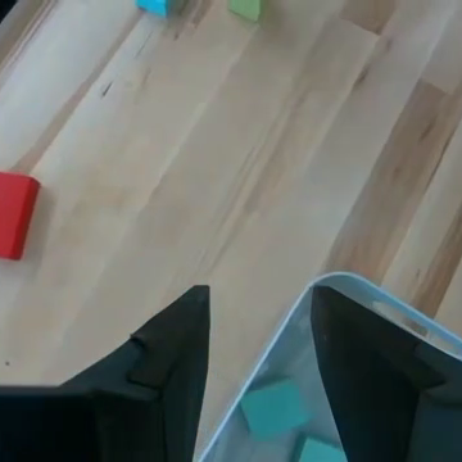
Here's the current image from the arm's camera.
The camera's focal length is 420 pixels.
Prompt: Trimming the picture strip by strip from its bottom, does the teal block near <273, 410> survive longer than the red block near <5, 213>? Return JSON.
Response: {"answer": "no"}

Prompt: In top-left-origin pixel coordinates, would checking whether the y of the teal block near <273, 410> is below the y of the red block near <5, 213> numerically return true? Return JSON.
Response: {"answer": "no"}

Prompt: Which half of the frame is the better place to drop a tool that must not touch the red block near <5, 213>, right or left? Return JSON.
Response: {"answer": "right"}

